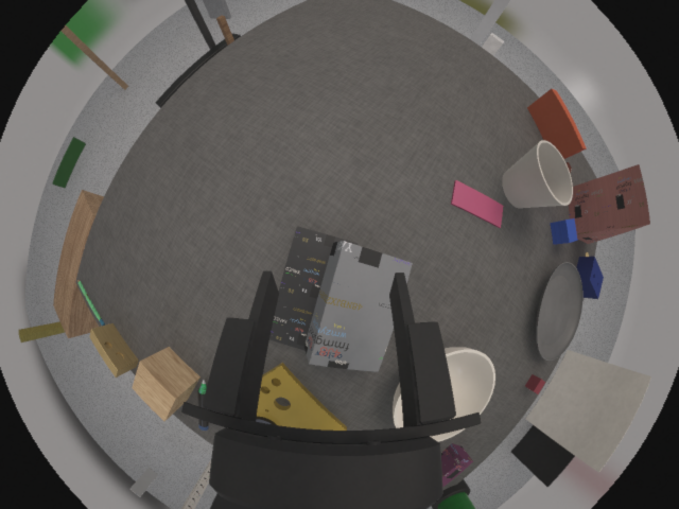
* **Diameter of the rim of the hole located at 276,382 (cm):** 1
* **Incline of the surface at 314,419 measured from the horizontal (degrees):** 0
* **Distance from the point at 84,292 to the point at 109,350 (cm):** 16
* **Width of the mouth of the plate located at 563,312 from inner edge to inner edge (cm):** 17
